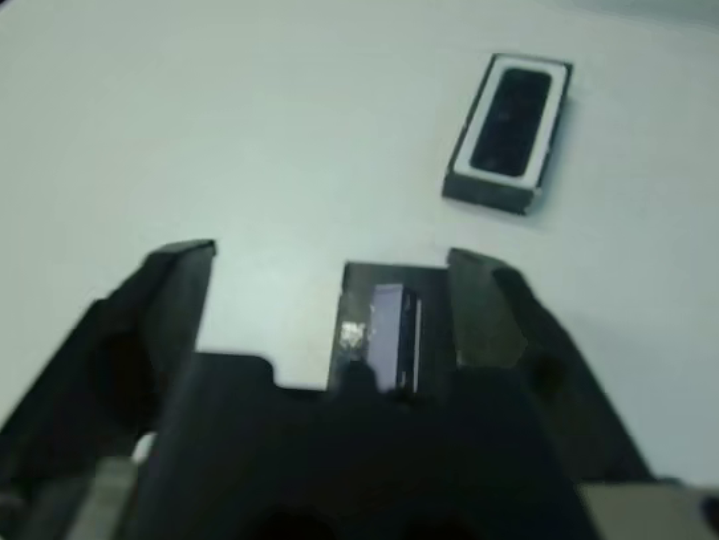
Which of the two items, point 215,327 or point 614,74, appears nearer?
point 215,327

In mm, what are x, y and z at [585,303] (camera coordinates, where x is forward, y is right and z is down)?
(212, 117, 18)

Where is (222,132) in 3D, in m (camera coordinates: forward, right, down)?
(0.288, -0.102, -0.102)

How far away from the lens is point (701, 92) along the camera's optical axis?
0.911ft

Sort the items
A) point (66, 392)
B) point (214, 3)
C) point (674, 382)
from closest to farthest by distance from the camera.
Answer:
point (66, 392) < point (674, 382) < point (214, 3)

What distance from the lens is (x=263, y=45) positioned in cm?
33.5

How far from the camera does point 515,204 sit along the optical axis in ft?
0.767

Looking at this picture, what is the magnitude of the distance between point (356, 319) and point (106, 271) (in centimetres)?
16.7

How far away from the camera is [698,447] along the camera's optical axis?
7.03 inches

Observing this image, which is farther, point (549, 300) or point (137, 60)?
point (137, 60)

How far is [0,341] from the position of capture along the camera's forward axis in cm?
21.5

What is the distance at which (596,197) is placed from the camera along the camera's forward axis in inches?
9.55

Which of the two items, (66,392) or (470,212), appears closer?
(66,392)

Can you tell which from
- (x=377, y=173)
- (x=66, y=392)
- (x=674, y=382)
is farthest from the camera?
(x=377, y=173)

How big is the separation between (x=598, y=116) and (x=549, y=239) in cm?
10.6

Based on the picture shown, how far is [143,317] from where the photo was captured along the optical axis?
75 millimetres

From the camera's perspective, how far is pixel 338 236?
239mm

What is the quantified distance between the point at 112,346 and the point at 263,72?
0.304 m

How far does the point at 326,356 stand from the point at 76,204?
21.2 centimetres

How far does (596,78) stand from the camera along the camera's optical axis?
0.290 meters

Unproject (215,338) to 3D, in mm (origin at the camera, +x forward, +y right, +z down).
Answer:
(212, -80, 39)

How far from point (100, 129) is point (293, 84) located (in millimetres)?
157

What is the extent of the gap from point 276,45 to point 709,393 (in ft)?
1.211
